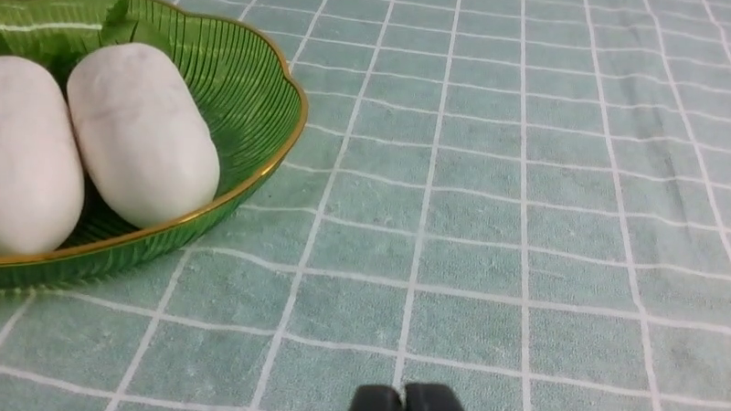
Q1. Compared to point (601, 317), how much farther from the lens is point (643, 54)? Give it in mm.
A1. Estimated 220 millimetres.

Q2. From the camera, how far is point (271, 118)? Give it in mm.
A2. About 422 millimetres.

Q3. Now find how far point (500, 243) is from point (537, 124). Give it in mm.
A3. ~119 millimetres

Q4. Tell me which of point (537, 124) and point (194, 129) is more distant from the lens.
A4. That would be point (537, 124).

